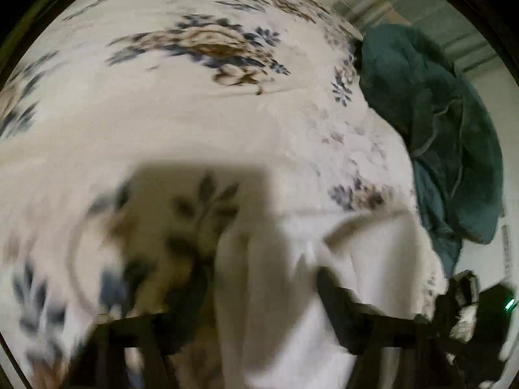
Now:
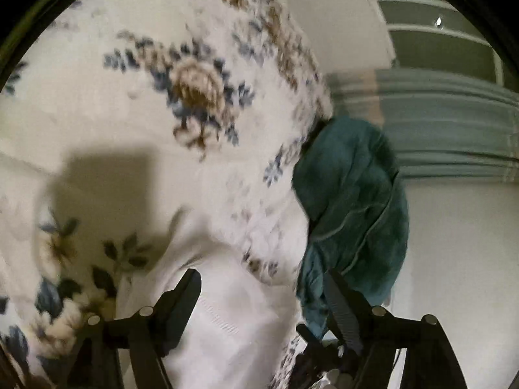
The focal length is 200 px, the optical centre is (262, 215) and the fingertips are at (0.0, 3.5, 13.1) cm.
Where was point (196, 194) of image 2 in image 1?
[270, 123]
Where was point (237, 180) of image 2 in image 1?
[308, 104]
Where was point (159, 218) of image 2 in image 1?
[235, 155]
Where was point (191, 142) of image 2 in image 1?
[239, 81]
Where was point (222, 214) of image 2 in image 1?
[310, 139]
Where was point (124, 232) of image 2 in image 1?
[195, 181]
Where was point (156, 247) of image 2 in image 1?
[242, 187]
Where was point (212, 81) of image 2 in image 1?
[227, 34]
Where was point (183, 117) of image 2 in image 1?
[218, 66]
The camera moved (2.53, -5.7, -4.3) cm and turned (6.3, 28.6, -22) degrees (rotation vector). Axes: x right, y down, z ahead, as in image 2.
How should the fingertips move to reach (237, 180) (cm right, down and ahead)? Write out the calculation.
Match in image 1: (308, 104)
Lens distortion: too large to triangulate
Depth by eye ≈ 30.2 cm
Right of the camera ≈ -3.9 cm
Down from the camera ≈ -5.4 cm
From the fingertips = (right, down, depth) - fingertips = (-3.9, -5.4, 30.2) - (0.0, 3.5, 13.1) = (-3.9, -8.9, 17.1) cm
Is that point where the fingertips would close? no
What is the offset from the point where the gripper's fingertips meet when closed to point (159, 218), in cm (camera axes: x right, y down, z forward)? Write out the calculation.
Match in image 1: (235, 155)
Lens distortion: small
Without the rotation = (235, 155) rotated by (-6.3, -28.6, 22) degrees = (148, 142)
Shift in y = 142 - 218 = -76 px
Pixels from centre = 142 - 215 = -73 px
Depth = (focal length × move down - pixels from centre × move ahead) / shift = (200 × (-5.7) - (-73) × (-4.3)) / (-76) = (-1140 - 313.9) / (-76) = -1453.9 / (-76) = 19.1 cm
Right of the camera ≈ -10.9 cm
Down from the camera ≈ 0.3 cm
From the fingertips = (right, down, depth) - fingertips = (-10.9, 0.3, 19.1) - (0.0, 3.5, 13.1) = (-10.9, -3.2, 6.0) cm
Is that point where the fingertips would close? no
